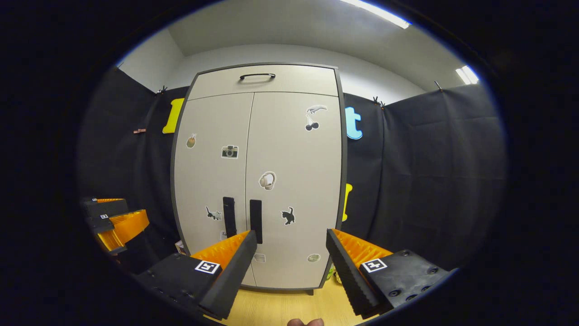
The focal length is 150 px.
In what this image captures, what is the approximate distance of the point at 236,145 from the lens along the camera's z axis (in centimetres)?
39.0

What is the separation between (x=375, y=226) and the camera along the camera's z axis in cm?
81.2

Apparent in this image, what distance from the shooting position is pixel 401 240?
0.65m

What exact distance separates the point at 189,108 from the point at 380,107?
47.10 inches

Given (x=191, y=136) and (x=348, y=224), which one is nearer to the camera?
(x=191, y=136)

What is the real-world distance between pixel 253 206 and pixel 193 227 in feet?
1.01

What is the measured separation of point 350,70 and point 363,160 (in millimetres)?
1118

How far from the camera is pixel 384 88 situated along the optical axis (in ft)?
3.71

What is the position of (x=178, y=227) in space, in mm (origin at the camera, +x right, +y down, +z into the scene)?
(-434, 267, 393)

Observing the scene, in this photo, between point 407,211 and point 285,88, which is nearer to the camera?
point 285,88

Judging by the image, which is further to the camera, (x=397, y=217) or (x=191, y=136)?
(x=397, y=217)

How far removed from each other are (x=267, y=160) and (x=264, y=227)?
0.726ft

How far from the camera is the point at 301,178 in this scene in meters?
0.39

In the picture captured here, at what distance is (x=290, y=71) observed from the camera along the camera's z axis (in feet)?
1.32

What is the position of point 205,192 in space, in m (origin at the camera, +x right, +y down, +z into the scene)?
(-0.279, 0.095, 0.410)

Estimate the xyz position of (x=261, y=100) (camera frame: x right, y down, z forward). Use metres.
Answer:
(-0.090, -0.229, 0.398)

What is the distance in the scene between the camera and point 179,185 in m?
0.41

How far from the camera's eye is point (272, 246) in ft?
1.26

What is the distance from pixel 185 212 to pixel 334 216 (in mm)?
515

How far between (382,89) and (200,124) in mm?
1666

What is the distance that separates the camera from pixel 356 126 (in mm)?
855
